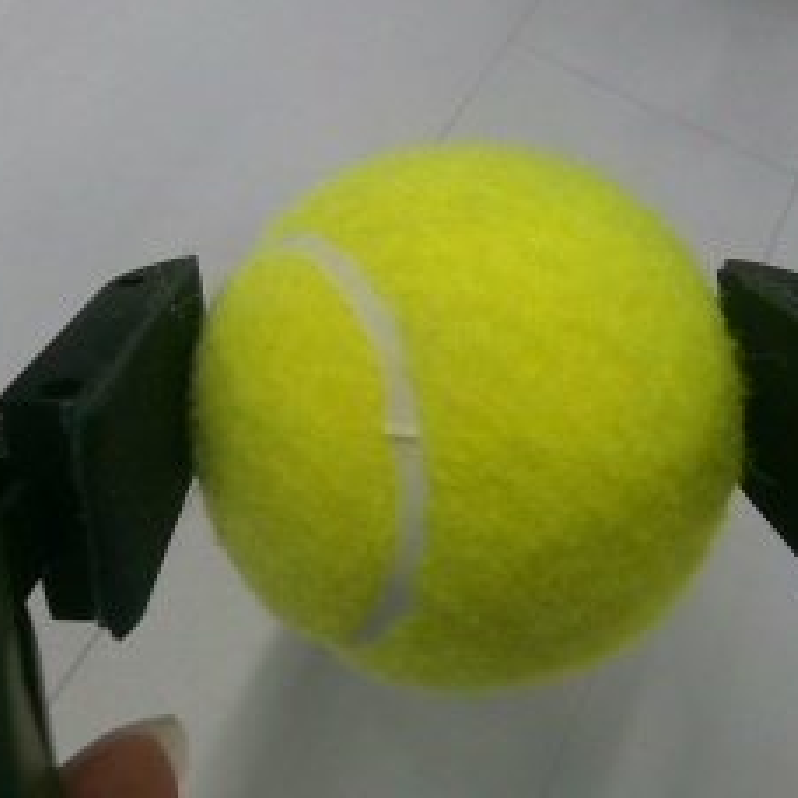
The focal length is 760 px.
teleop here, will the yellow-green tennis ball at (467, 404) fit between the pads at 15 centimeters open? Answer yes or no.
yes

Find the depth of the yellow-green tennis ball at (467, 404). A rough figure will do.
8 centimeters from the camera.

